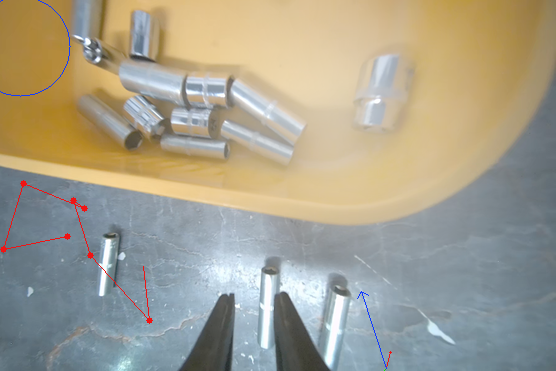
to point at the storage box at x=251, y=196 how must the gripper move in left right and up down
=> 0.00 m left, then 0.05 m up
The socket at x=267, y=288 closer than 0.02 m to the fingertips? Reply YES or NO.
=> NO
